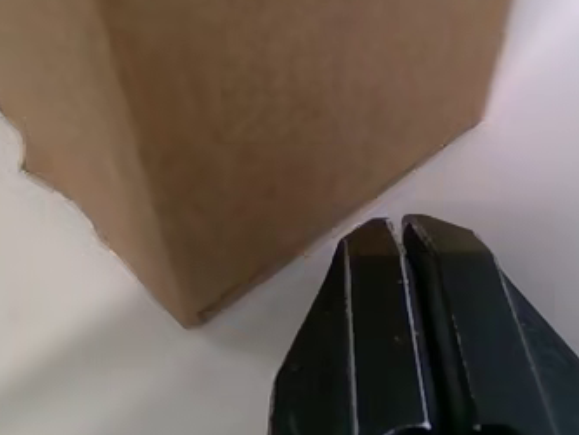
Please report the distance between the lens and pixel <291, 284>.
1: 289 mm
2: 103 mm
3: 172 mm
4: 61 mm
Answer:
2
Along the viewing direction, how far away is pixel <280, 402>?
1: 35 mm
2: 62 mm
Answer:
2
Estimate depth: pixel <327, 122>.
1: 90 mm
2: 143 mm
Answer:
1
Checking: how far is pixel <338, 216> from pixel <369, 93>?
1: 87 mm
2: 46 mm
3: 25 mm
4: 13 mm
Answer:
3
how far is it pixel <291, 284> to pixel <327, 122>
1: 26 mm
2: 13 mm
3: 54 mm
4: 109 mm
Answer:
1
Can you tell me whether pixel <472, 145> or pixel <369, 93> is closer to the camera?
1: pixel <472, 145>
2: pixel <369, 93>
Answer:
2
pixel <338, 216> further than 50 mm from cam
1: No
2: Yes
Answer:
2
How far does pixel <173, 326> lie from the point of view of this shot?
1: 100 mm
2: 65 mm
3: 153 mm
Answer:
1
